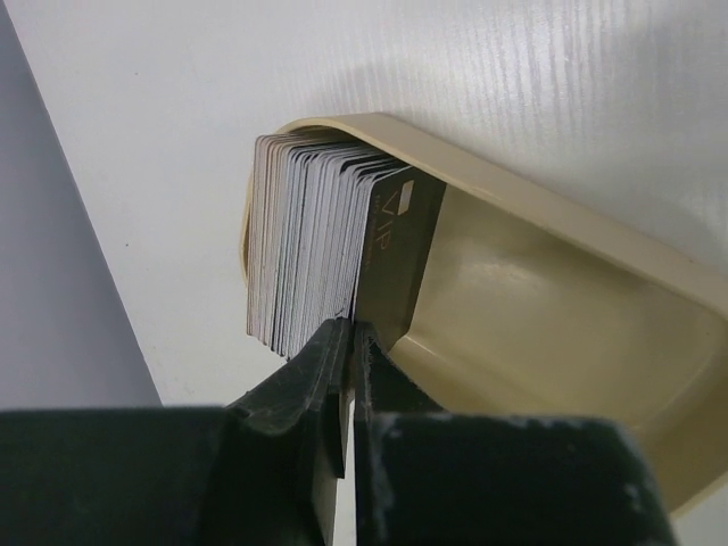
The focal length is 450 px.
farther from viewpoint the tan case located at (535, 296) vs the spot at pixel (613, 176):
the tan case located at (535, 296)
straight-line distance the dark card marked VIP located at (393, 256) to the tan case located at (535, 296):
62 millimeters
the dark card marked VIP located at (393, 256) distance from viewpoint:
169 millimeters
distance from camera to the spot at pixel (405, 178):
151 millimeters
the spot at pixel (106, 225) distance to camera:
322 millimeters
farther item, the spot at pixel (523, 42) vs the spot at pixel (313, 469):
the spot at pixel (523, 42)
viewer distance to the spot at pixel (238, 305):
281 millimeters
camera range to the spot at pixel (156, 477):
31 millimeters
